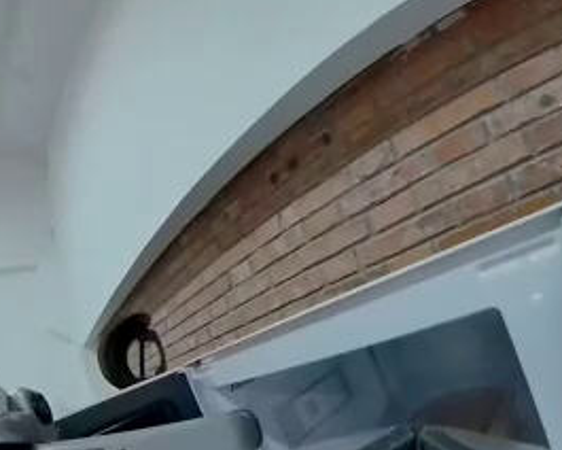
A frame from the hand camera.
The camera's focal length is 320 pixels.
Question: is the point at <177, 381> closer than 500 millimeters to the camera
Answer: Yes

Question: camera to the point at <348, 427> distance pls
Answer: 388 millimeters

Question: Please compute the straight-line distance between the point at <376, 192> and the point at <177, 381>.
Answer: 524 millimeters

